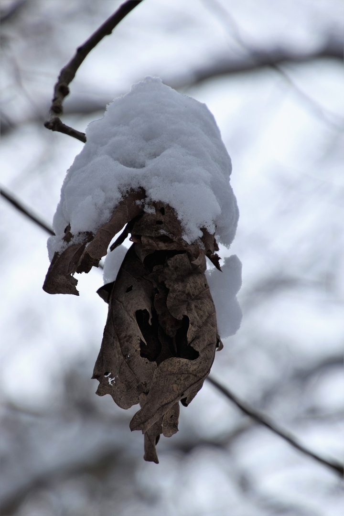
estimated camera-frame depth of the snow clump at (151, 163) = 23.4 centimeters
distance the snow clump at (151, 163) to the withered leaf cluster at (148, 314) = 6.2 centimeters
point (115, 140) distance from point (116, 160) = 1.0 centimeters
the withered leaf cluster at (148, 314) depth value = 22.5 centimeters
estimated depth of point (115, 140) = 24.3 centimeters
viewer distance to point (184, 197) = 22.4 centimeters
